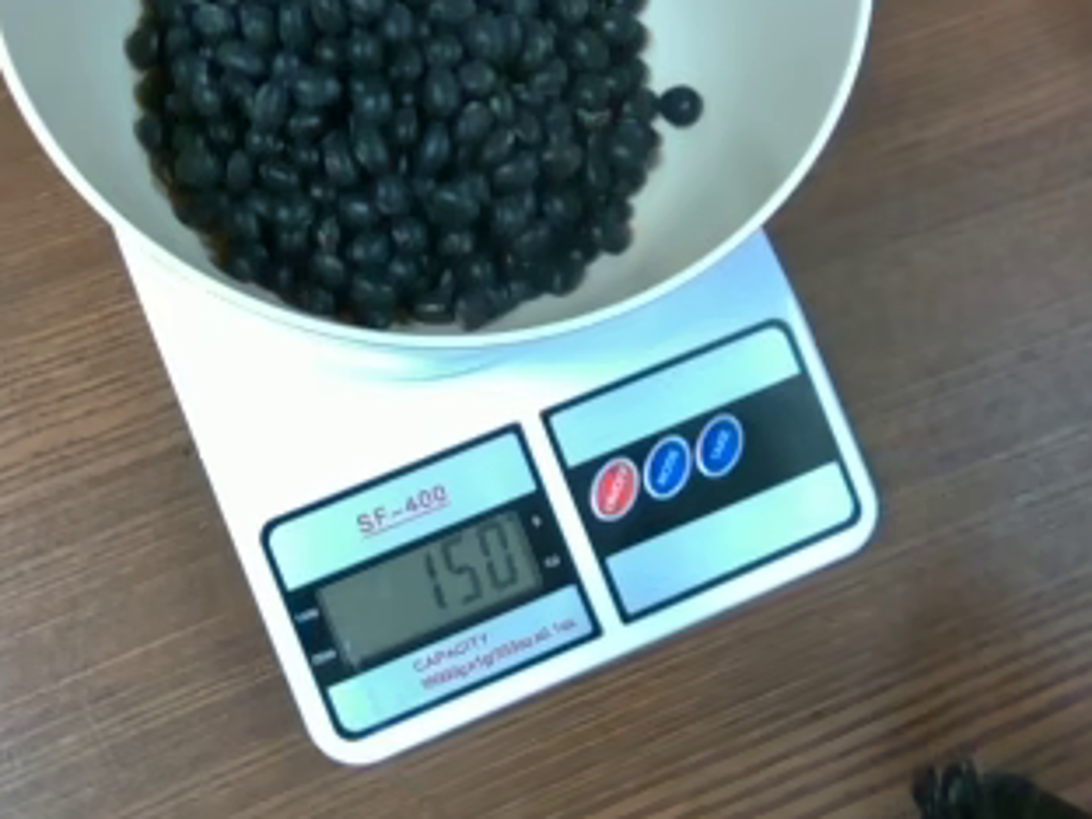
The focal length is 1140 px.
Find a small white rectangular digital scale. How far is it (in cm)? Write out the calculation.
Pixel: (512, 505)
Opposite edges: (224, 514), (789, 288)
Apparent size = sqrt((789 - 224)^2 + (514 - 288)^2) = 609 px
Actual size ≈ 15.1 cm
Depth = focal length * actual size / apparent size = 1140 * 15.1 / 609 = 28.3 cm
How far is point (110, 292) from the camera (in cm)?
29.8
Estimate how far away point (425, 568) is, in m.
0.271
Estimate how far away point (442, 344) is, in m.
0.197
